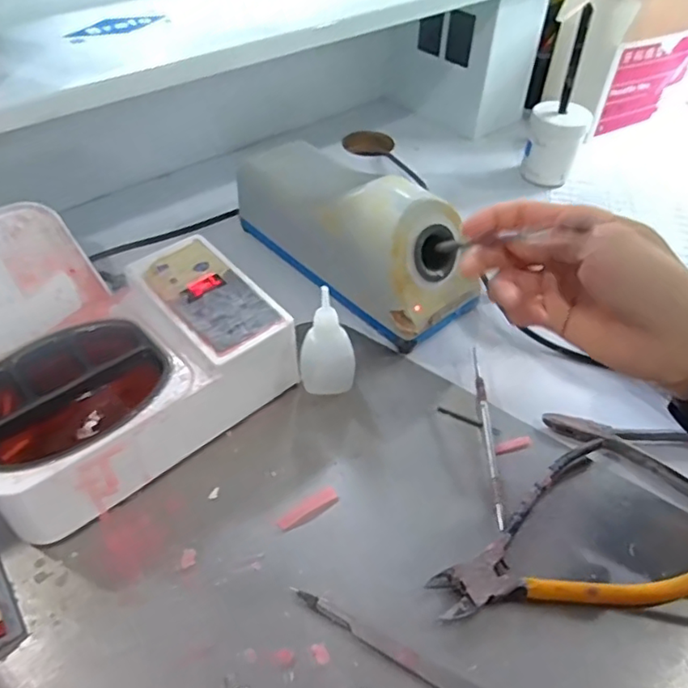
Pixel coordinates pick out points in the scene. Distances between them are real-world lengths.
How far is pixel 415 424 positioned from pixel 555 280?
12.6cm

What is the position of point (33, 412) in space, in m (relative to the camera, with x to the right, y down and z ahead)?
(-0.174, 0.038, 0.322)

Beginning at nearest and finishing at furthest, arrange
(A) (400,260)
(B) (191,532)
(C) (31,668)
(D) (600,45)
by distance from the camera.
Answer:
(C) (31,668), (B) (191,532), (A) (400,260), (D) (600,45)

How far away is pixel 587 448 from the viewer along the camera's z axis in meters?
0.354

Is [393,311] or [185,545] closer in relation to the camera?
[185,545]

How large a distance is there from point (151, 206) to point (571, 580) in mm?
460

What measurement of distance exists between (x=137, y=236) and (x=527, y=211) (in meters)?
0.336

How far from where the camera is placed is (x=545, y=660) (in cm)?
27.7

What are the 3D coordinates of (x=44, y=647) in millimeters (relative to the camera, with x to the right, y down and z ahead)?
(-146, 147, 278)

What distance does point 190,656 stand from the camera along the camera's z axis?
273 mm

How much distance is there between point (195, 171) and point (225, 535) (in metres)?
0.399

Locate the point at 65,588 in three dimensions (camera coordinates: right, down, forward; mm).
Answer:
(-146, 128, 301)

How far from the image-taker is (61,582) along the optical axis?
0.303 metres

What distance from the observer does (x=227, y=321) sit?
1.160 ft

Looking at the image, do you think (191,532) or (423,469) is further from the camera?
(423,469)

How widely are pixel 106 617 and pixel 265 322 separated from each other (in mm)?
179

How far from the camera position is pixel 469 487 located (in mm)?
342

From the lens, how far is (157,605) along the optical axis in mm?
291

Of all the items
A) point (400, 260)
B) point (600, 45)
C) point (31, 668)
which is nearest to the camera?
point (31, 668)

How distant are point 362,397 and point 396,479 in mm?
69

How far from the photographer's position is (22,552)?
0.313 metres

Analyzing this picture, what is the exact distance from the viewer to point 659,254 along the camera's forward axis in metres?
0.280

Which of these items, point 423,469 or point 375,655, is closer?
point 375,655
